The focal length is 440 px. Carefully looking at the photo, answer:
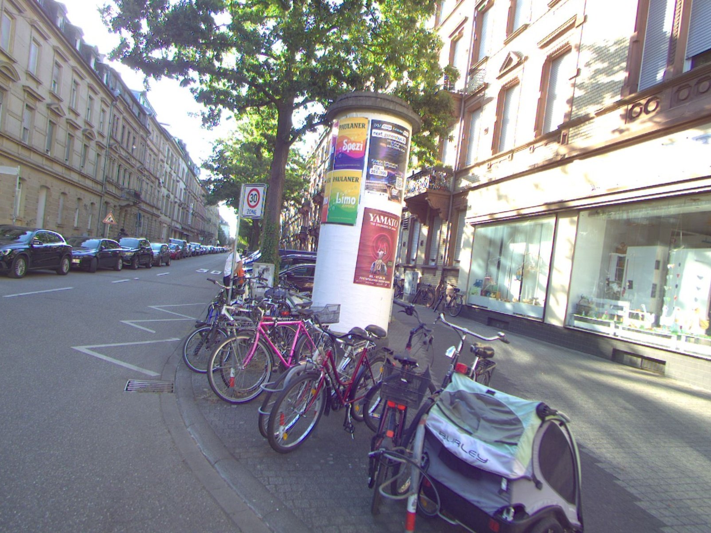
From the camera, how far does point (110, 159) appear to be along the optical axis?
123 ft

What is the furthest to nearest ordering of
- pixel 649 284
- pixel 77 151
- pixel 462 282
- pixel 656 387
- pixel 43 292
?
pixel 77 151
pixel 462 282
pixel 43 292
pixel 649 284
pixel 656 387

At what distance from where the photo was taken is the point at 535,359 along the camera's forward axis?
28.1ft

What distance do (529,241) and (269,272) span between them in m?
7.70

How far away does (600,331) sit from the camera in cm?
954

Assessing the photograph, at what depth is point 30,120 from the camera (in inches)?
959

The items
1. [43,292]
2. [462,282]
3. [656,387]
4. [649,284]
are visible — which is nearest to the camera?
[656,387]

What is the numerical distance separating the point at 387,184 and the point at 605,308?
693cm

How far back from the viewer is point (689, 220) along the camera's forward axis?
10674mm

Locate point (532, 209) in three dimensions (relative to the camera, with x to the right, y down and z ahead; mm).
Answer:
(4724, -1465, 11827)

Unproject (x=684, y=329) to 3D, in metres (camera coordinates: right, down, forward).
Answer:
(6.33, 1.18, 8.49)

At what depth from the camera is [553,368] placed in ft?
26.0

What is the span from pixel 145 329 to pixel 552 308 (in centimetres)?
928

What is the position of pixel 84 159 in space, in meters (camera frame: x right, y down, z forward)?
(-20.11, -7.63, 32.43)

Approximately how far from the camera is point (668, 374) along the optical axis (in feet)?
25.8

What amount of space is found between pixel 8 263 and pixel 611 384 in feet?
49.3

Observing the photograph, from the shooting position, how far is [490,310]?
1359 centimetres

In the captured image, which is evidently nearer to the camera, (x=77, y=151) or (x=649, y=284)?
(x=649, y=284)

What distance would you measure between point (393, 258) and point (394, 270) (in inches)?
10.0

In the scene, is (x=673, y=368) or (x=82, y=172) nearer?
(x=673, y=368)

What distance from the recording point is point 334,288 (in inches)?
284

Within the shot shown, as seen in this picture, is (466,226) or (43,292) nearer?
(43,292)

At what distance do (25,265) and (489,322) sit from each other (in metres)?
14.2
